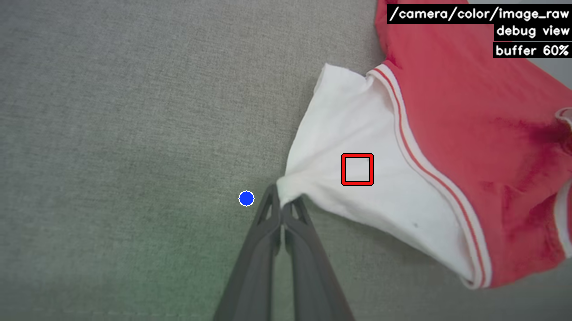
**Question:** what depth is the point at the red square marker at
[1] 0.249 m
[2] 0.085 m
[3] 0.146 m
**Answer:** [3] 0.146 m

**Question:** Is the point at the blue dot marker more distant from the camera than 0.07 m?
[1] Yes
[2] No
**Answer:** [1] Yes

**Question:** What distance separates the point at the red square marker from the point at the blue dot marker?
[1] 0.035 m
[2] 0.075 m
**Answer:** [2] 0.075 m

